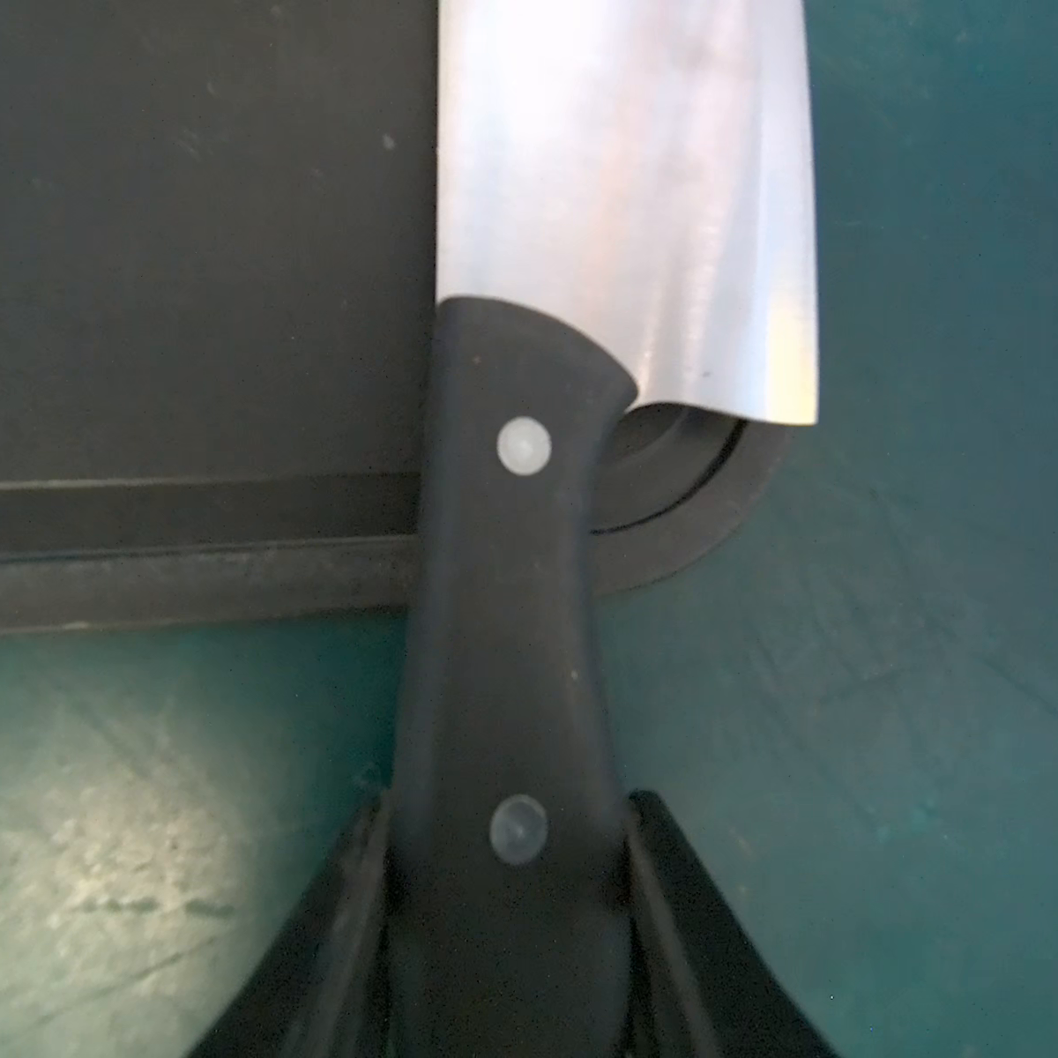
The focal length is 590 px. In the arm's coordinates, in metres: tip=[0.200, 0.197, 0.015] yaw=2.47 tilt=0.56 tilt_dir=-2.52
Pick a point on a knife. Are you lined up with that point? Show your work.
Knife: pixel (626, 244)
Where the gripper would land: (489, 849)
Offset right in the picture ≈ 0.025 m
Offset up in the picture ≈ 0.097 m
Picture right, in the arm's axes = (cos(yaw), sin(yaw)) = (cos(2.47), sin(2.47)) = (-0.783, 0.622)
Picture up, in the arm's axes = (-sin(yaw), cos(yaw)) = (-0.622, -0.783)
Move = offset right * picture right + offset up * picture up = 0.025 * (-0.783, 0.622) + 0.097 * (-0.622, -0.783) = (-0.080, -0.060) m
Goal = tip + move = (0.200, 0.197) + (-0.080, -0.060) = (0.120, 0.137) m
Length of the move = sqrt((-0.080)^2 + (-0.060)^2) = 0.100 m
Lined up (within 0.02 m)? 0.100 >= 0.02, so no
